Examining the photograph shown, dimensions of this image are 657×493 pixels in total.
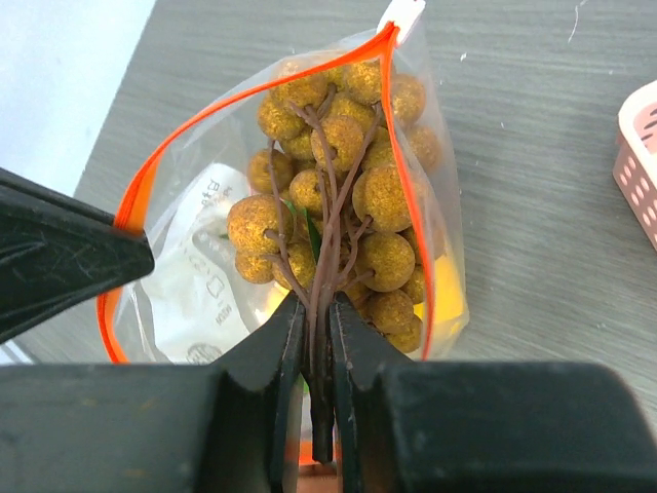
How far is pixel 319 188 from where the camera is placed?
0.474 ft

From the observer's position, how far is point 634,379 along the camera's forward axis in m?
0.257

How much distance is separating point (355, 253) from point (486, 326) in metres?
0.204

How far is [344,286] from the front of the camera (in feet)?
0.478

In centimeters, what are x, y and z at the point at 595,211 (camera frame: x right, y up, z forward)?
(19.4, 2.8, 28.4)

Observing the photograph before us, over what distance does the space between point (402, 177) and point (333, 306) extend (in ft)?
0.164

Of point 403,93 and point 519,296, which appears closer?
point 403,93

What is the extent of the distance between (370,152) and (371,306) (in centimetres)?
5.9

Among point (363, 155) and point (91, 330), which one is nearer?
point (363, 155)

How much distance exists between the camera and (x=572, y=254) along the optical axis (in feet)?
0.937

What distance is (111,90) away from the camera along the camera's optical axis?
0.578 metres

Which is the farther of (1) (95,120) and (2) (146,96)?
(1) (95,120)

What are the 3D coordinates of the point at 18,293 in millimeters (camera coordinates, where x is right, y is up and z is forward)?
(-95, -13, 125)

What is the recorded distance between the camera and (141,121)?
0.534 meters

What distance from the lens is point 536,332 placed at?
0.286m

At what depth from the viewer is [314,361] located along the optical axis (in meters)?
0.113

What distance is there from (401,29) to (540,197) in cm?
22.3

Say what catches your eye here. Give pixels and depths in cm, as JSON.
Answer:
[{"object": "brownish-green grapes", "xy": [349, 195], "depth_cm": 14.4}]
